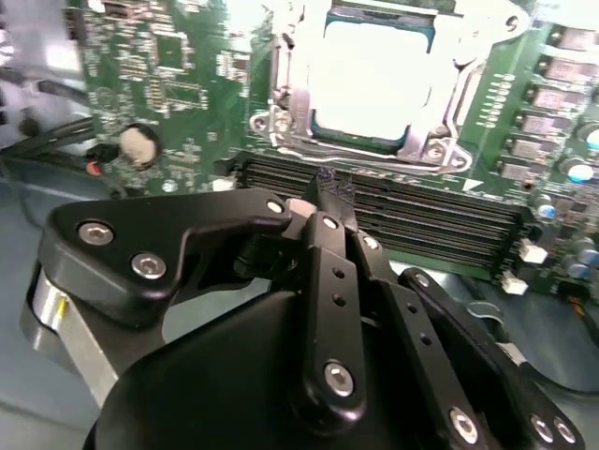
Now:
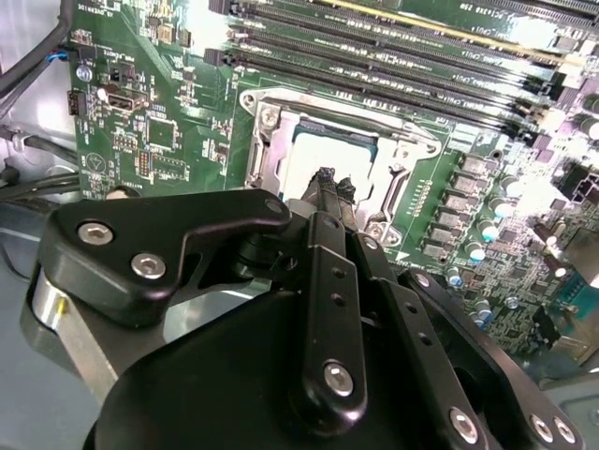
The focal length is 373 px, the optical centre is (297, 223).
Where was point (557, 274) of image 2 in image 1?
out of view
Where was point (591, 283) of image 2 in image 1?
out of view
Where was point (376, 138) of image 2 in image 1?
[433, 17]
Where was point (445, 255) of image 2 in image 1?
[532, 179]
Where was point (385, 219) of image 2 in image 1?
[448, 134]
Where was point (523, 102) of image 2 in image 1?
out of view
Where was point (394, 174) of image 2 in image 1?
[460, 69]
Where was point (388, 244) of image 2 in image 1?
[454, 169]
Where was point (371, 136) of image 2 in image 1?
[426, 15]
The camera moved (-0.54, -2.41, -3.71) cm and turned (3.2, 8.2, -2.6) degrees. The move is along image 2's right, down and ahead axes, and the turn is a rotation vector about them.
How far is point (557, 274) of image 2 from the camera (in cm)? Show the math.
Same point in image 1: out of view, so can't triangulate
Depth ≈ 19.6 cm
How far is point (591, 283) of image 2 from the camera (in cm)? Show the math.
Same point in image 1: out of view, so can't triangulate
Depth ≈ 17.7 cm
